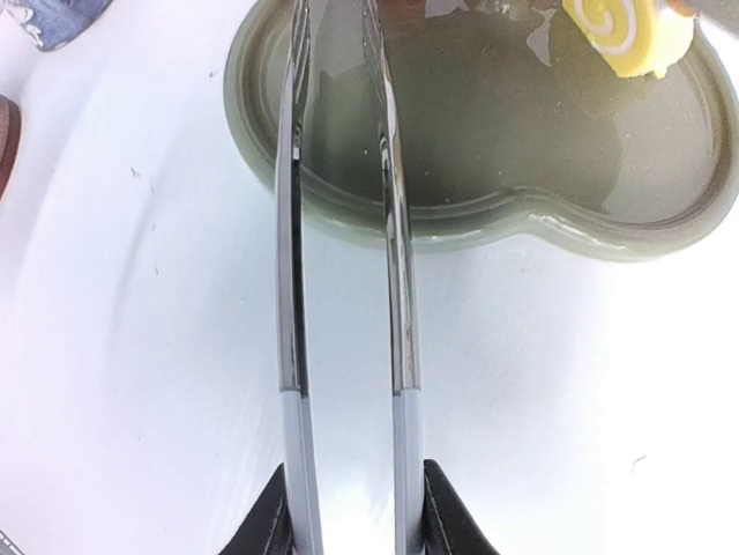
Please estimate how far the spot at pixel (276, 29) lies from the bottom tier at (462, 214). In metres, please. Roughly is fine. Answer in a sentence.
Measured in 3D, the distance from the spot at pixel (276, 29) to the bottom tier at (462, 214) is 0.12 metres.
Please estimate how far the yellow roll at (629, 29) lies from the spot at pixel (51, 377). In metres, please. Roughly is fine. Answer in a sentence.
Measured in 3D, the distance from the yellow roll at (629, 29) to the spot at pixel (51, 377) is 0.32 metres.
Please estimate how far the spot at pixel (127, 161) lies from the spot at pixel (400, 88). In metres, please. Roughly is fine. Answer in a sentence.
Measured in 3D, the distance from the spot at pixel (127, 161) to the spot at pixel (400, 88) is 0.14 metres.
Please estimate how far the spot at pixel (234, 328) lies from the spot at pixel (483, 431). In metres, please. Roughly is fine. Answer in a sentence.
Measured in 3D, the distance from the spot at pixel (234, 328) to the spot at pixel (483, 431) is 0.11 metres.
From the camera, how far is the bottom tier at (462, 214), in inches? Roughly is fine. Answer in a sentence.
The range from the camera to the bottom tier at (462, 214) is 6 inches.
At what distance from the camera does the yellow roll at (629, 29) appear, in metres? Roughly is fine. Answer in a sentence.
From where the picture was taken, the yellow roll at (629, 29) is about 0.11 metres away.
